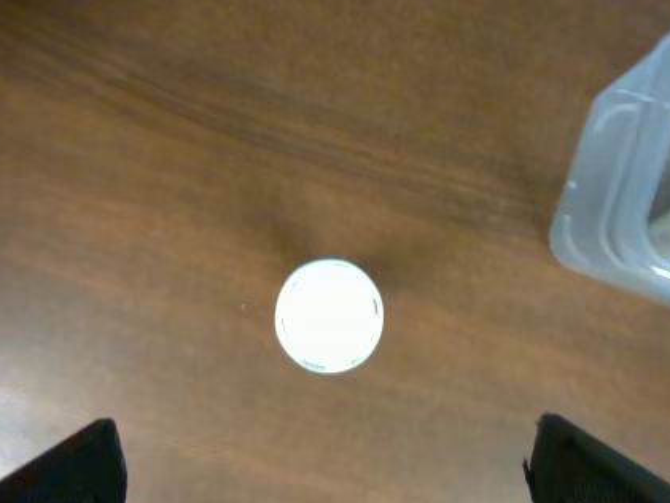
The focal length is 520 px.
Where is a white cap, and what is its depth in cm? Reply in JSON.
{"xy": [328, 309], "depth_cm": 16.3}
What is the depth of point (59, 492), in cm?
7.3
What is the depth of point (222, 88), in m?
0.30
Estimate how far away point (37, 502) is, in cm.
6.8
